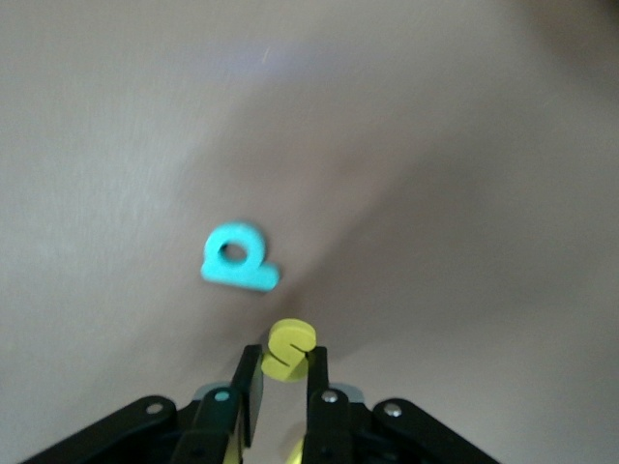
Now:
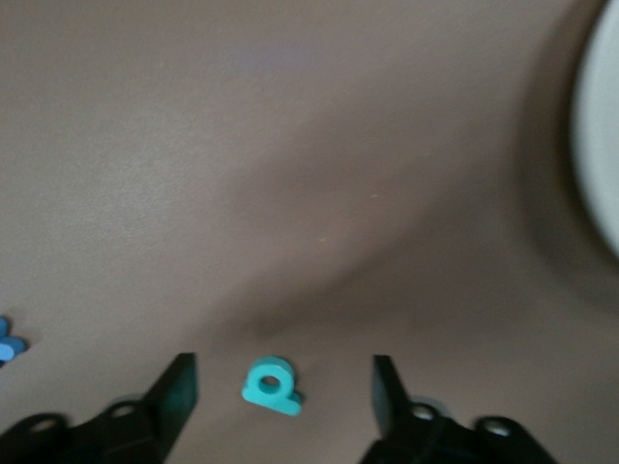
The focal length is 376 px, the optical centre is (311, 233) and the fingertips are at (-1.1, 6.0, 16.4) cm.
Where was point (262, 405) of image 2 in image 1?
[227, 281]
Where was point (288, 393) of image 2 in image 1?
[259, 262]
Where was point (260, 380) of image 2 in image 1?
[223, 250]
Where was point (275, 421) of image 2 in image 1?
[243, 300]
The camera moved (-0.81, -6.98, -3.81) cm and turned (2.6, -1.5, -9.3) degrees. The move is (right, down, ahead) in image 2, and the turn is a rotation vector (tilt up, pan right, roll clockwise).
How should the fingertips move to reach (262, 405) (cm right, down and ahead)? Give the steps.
Same point in image 1: (227, 281)
Lens distortion: small
With the camera's turn undone = (227, 281) rotated by (-2.6, 1.5, 9.3) degrees = (229, 285)
Parallax in y = 285 - 405 = -120 px
Pixels from centre = 285 - 233 = 52 px
Depth = (focal length * move down - pixels from centre * move ahead) / parallax = (376 * (-6.98) - 52 * (-3.81)) / (-120) = (-2624.48 - (-198.12)) / (-120) = -2426.36 / (-120) = 20.2 cm
Right of the camera = (x - centre x) * depth / focal length = (262 - 311) * 20.2 / 376 = -2.6 cm
Down from the camera = (y - centre y) * depth / focal length = (405 - 233) * 20.2 / 376 = 9.2 cm
From the fingertips = (right, down, depth) - fingertips = (-2.6, 9.2, 20.2) - (-1.1, 6.0, 16.4) = (-1.5, 3.2, 3.8) cm
Would closing now pinch that exact spot? no
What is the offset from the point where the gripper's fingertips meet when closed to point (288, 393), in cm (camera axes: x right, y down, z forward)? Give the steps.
Same point in image 1: (259, 262)
Lens distortion: small
With the camera's turn undone = (259, 262) rotated by (-2.6, 1.5, 9.3) degrees = (263, 271)
Parallax in y = 271 - 393 = -122 px
Pixels from centre = 271 - 233 = 38 px
Depth = (focal length * move down - pixels from centre * move ahead) / parallax = (376 * (-6.98) - 38 * (-3.81)) / (-122) = (-2624.48 - (-144.78)) / (-122) = -2479.7 / (-122) = 20.3 cm
Right of the camera = (x - centre x) * depth / focal length = (288 - 311) * 20.3 / 376 = -1.2 cm
Down from the camera = (y - centre y) * depth / focal length = (393 - 233) * 20.3 / 376 = 8.6 cm
From the fingertips = (right, down, depth) - fingertips = (-1.2, 8.6, 20.3) - (-1.1, 6.0, 16.4) = (-0.1, 2.6, 3.9) cm
Would closing now pinch that exact spot? no
